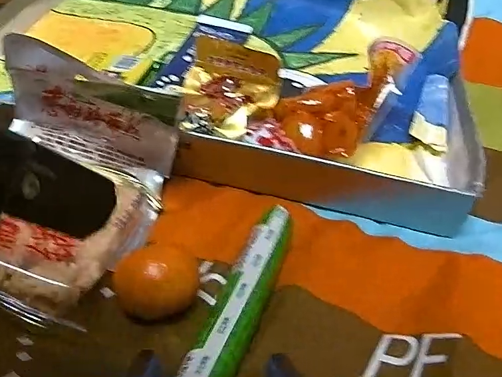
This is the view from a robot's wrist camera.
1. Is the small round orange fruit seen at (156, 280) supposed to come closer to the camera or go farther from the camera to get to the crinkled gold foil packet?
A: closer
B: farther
B: farther
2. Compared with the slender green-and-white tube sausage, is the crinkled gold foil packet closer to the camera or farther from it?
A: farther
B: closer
A: farther
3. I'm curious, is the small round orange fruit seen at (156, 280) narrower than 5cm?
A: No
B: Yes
B: Yes
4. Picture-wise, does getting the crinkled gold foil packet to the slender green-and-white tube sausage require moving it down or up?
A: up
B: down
B: down
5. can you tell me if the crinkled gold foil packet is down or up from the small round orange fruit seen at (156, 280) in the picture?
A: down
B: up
B: up
